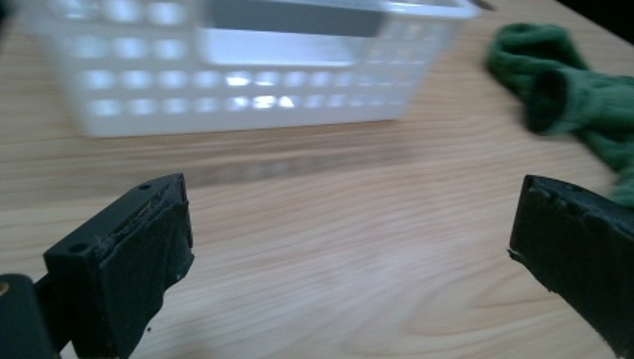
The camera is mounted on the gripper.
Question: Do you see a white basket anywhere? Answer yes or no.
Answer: yes

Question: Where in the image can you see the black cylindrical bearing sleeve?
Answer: I can't find the black cylindrical bearing sleeve in this picture.

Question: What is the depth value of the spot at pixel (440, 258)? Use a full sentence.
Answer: In camera coordinates, the spot at pixel (440, 258) has a depth of 165 millimetres.

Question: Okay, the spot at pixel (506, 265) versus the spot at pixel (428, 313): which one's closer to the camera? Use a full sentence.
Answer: Depth-wise, of the spot at pixel (506, 265) and the spot at pixel (428, 313), the nearer is the spot at pixel (428, 313).

